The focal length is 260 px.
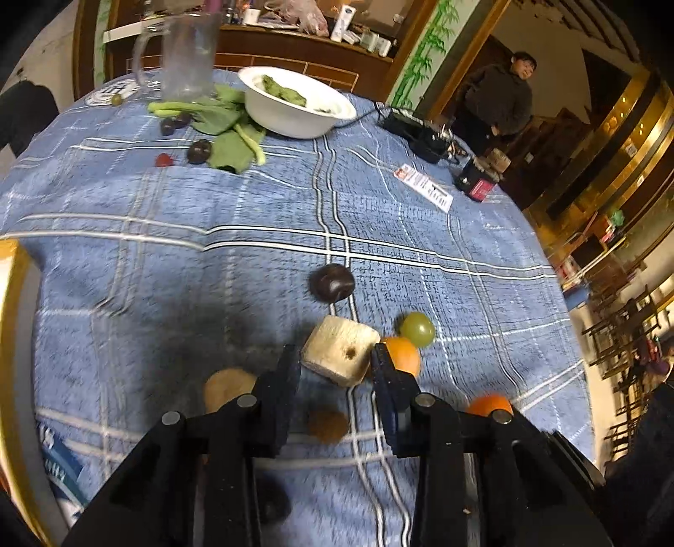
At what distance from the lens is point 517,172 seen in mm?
2318

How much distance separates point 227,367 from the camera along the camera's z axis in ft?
0.426

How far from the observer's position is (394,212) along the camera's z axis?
0.254 m

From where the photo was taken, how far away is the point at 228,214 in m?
0.181

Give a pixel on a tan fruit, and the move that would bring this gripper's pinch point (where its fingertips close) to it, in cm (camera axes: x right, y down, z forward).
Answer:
(228, 389), offset (-5.3, 1.8, -1.7)

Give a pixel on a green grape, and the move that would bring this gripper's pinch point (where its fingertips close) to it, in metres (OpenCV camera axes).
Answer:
(417, 329), offset (0.054, -0.004, 0.034)

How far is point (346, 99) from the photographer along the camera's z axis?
286mm

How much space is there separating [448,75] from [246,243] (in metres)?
1.172

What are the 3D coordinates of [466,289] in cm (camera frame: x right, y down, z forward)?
(12.9, 0.6, 23.2)

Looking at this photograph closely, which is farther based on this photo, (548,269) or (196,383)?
(548,269)

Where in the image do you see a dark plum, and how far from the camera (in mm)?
(332,282), 163 mm

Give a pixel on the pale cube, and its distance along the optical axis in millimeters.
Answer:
(340, 356), 113 millimeters

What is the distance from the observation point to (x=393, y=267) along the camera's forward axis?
21.2 centimetres

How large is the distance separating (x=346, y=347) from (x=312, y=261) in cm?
8.6

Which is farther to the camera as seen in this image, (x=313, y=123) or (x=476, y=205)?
(x=476, y=205)

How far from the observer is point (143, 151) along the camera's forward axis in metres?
0.189

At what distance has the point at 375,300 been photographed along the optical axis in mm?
189

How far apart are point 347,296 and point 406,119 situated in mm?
360

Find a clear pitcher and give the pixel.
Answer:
(185, 59)

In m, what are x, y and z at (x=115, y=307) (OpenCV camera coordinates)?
(-0.137, 0.015, 0.117)

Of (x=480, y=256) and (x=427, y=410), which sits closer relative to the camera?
(x=427, y=410)

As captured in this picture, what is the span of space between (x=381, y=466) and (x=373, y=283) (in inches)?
5.17
